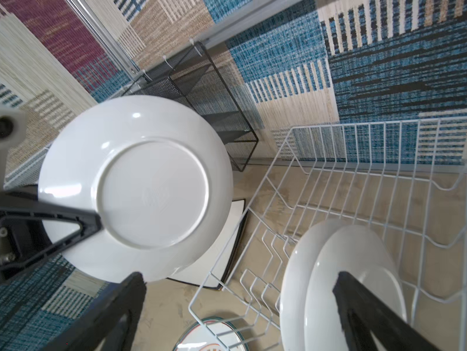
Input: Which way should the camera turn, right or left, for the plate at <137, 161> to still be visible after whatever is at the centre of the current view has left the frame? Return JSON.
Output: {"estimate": "left"}
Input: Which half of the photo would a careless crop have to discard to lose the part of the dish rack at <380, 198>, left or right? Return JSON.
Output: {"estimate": "right"}
